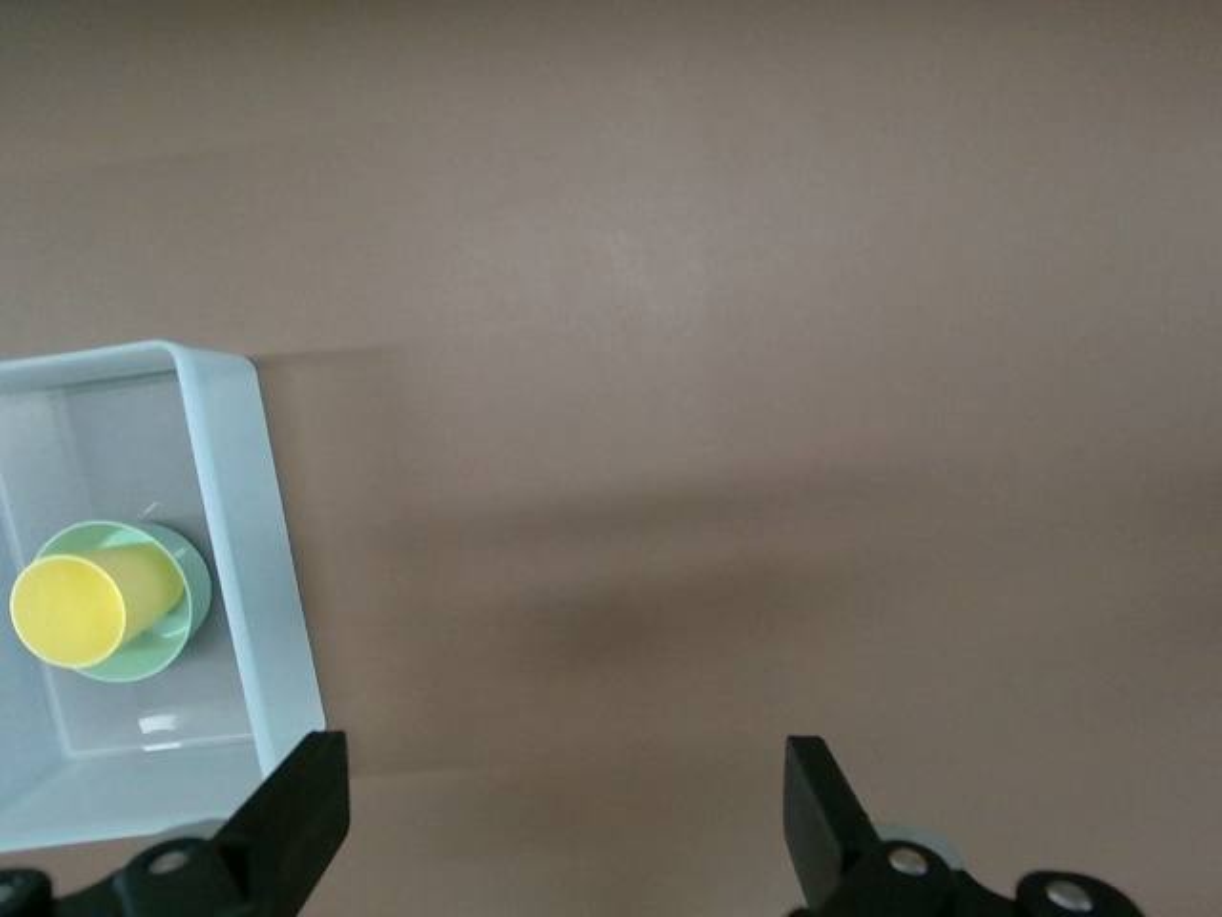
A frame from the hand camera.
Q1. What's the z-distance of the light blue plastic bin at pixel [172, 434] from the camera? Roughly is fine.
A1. Looking through the camera, the light blue plastic bin at pixel [172, 434] is about 0.56 m away.

